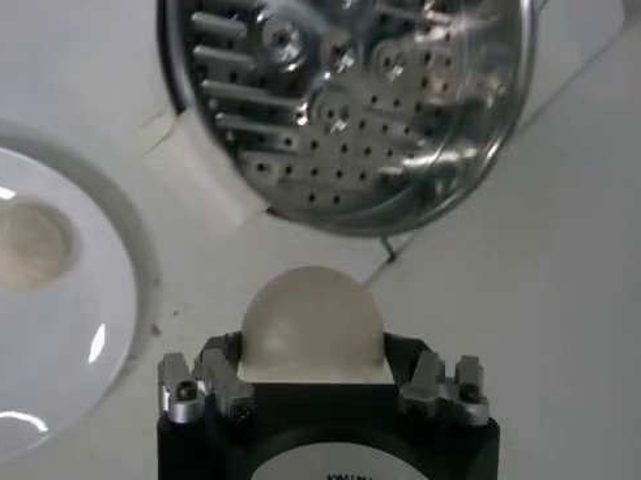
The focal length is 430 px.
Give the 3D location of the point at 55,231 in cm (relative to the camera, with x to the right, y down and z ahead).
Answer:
(-26.1, -0.8, 40.9)

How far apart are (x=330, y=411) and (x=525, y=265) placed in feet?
2.122

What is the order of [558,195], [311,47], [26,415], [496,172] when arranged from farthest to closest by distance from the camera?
[558,195] > [496,172] > [26,415] > [311,47]

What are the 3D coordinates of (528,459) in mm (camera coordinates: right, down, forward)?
(368, 391, 784)

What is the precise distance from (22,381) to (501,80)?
544 millimetres

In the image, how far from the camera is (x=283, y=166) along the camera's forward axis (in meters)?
0.366

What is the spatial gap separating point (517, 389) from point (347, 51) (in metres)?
0.633

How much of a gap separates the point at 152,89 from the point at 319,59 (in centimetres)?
19.1

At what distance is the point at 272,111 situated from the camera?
35.4 centimetres

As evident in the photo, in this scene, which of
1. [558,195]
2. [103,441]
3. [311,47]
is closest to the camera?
[311,47]

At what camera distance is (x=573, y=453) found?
0.833 meters

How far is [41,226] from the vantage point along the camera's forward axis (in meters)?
0.404

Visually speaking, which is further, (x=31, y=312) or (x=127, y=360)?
(x=127, y=360)

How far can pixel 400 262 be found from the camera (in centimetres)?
60.4

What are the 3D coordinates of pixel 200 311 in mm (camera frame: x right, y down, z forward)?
(-141, 83, 497)

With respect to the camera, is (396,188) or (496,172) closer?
(396,188)

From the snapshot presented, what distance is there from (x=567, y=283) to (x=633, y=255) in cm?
17.4

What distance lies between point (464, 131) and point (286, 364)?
0.294 metres

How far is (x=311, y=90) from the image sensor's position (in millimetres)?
366

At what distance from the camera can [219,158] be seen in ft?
0.927

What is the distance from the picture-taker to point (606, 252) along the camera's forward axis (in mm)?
786

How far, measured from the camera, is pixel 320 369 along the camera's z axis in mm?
215

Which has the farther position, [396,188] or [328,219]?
[396,188]
